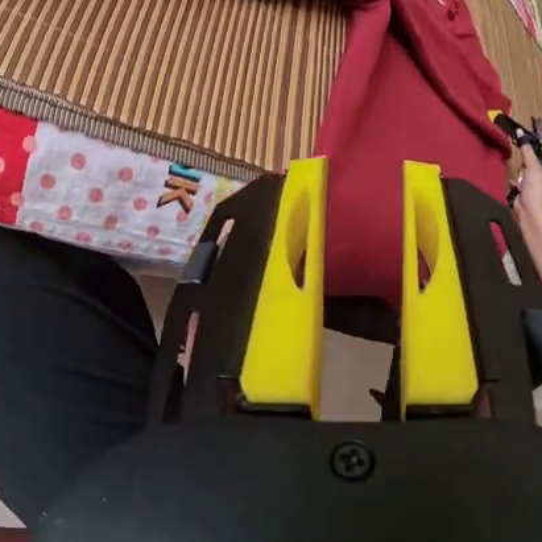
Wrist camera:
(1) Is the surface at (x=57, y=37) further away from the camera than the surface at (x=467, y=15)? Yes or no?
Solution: no
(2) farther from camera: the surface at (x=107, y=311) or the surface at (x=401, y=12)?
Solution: That would be the surface at (x=401, y=12).
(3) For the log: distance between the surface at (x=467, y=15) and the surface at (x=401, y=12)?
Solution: That's roughly 13.0 in.
